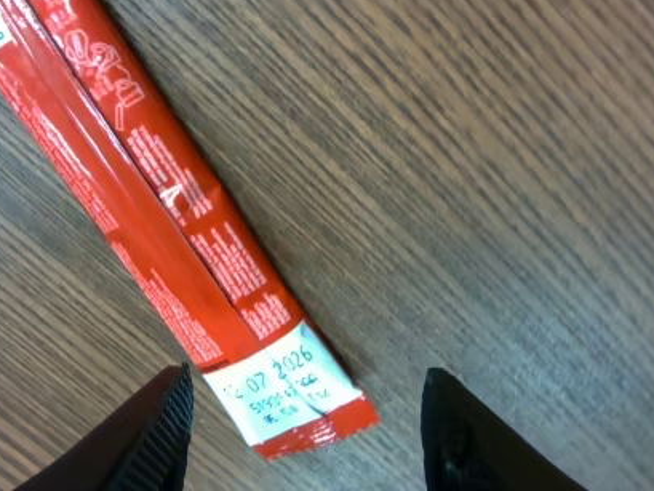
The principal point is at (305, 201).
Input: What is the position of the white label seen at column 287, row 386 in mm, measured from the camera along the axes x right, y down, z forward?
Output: (-4, 44, 122)
